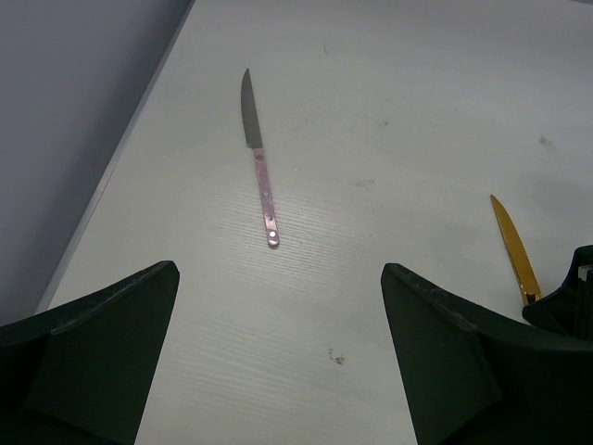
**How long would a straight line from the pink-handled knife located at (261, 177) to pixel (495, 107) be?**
30.2 centimeters

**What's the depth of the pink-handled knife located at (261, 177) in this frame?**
39.9 centimeters

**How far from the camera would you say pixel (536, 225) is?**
38.9 centimeters

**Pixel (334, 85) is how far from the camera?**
44.7 centimeters

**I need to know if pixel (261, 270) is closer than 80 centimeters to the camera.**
yes

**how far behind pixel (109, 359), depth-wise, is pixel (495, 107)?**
34.6 centimeters

